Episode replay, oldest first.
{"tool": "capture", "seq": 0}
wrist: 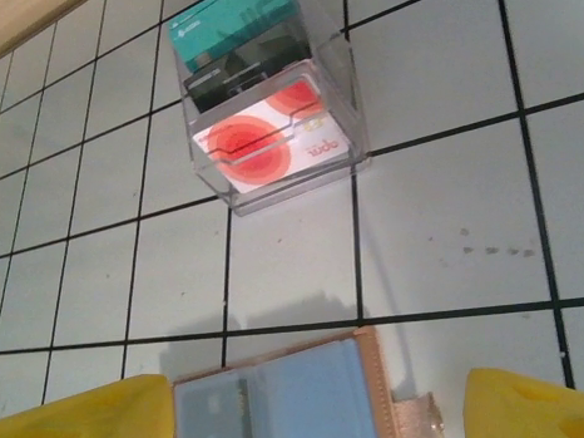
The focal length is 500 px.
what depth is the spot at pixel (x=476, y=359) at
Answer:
24 cm
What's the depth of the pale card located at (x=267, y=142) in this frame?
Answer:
31 cm
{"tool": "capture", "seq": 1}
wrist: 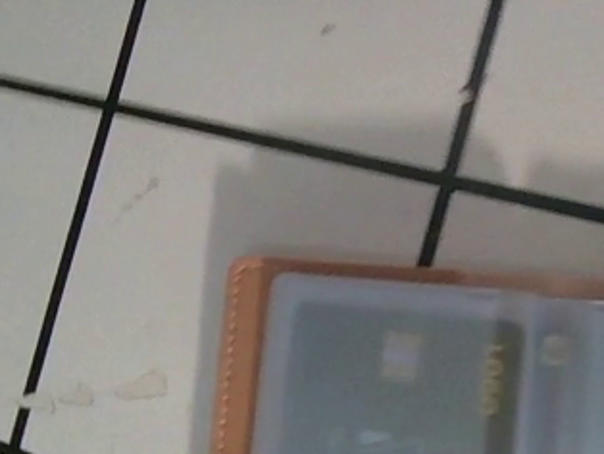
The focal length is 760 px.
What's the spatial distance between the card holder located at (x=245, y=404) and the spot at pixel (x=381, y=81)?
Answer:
9 cm
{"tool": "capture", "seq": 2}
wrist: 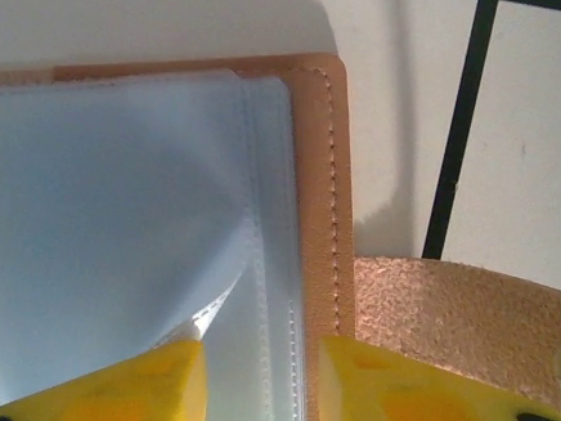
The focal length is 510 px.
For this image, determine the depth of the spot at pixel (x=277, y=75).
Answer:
9 cm
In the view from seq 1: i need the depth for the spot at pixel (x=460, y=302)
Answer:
17 cm
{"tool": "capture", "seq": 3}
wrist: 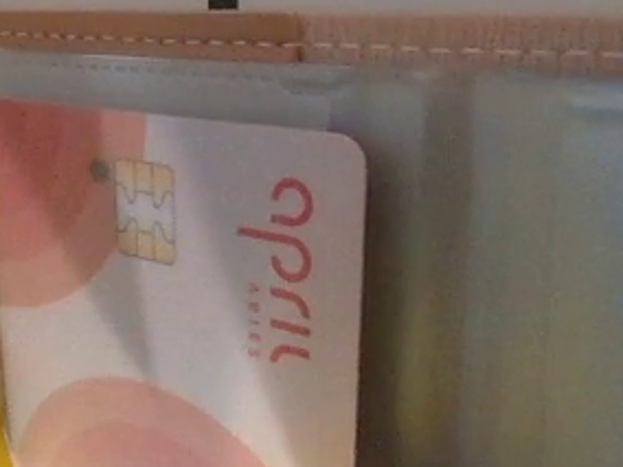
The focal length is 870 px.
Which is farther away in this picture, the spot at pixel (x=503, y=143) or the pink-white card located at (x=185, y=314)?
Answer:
the pink-white card located at (x=185, y=314)
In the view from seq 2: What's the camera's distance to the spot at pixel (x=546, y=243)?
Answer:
11 cm
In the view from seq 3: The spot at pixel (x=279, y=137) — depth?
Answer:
8 cm
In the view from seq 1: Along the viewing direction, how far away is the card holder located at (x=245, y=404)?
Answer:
19 cm
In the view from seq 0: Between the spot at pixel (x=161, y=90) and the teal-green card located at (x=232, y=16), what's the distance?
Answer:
16 cm
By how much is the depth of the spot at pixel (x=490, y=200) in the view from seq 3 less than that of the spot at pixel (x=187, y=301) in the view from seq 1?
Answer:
13 cm
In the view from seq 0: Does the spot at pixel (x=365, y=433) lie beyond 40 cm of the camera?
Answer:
nope
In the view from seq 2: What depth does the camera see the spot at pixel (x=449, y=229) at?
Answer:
11 cm
